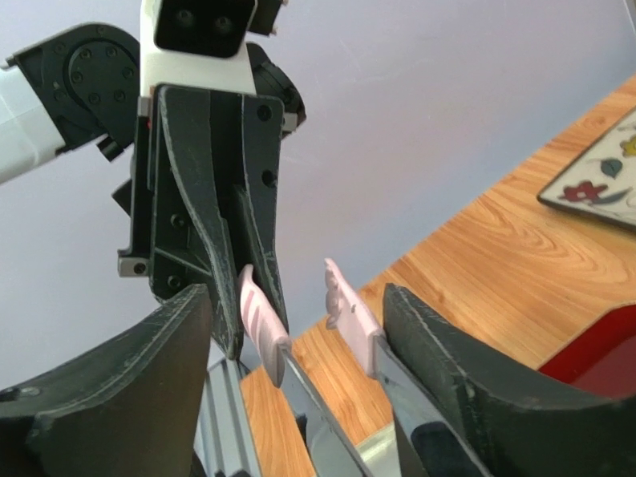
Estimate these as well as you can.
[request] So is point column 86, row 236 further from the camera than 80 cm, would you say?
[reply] nope
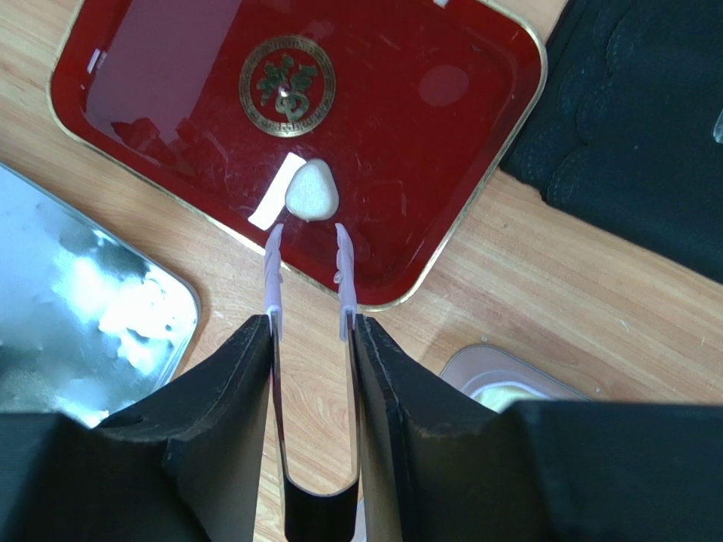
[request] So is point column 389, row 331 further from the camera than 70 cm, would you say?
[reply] nope
